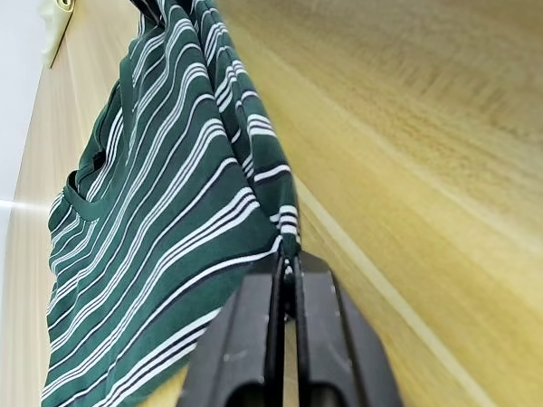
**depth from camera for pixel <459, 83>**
About 79 mm

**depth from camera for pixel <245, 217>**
About 108 mm

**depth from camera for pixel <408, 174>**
About 83 mm

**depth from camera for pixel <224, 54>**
About 157 mm

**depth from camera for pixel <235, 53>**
About 155 mm

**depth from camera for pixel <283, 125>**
About 121 mm

